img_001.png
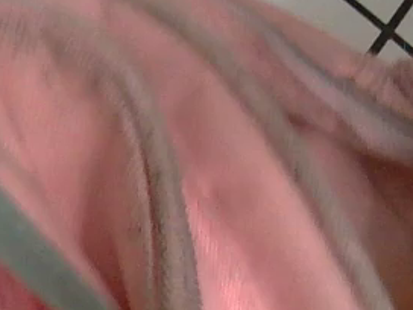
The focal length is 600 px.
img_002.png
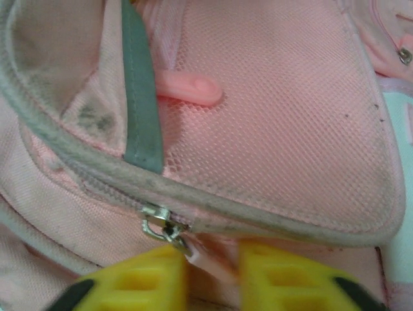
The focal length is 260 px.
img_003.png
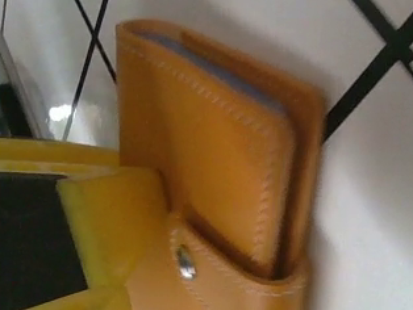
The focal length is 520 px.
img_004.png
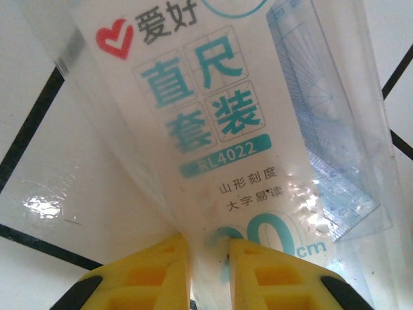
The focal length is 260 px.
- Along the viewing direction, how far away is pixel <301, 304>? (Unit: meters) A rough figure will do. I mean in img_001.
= 0.12
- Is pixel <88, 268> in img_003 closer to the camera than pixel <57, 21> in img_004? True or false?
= false
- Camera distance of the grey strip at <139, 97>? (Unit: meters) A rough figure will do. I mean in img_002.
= 0.08
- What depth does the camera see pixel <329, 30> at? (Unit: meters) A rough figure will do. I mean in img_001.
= 0.23
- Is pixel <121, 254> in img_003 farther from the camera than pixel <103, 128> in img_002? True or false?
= true
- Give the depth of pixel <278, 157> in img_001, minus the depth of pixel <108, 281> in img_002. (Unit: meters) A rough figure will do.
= 0.07
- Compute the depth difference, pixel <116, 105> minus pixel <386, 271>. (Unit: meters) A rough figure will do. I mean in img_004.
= -0.04
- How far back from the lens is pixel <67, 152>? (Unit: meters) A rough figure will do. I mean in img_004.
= 0.08
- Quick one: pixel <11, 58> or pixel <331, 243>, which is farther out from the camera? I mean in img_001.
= pixel <11, 58>
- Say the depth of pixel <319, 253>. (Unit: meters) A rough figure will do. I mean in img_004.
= 0.09
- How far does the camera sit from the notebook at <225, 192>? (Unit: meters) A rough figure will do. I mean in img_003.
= 0.12
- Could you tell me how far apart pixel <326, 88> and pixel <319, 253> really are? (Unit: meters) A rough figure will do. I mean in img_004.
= 0.06
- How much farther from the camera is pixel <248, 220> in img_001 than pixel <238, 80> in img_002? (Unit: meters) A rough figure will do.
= 0.02
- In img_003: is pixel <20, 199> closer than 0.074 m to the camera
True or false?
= false
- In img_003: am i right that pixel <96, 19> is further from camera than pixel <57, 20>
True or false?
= false
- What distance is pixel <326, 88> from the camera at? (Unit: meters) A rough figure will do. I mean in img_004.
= 0.09
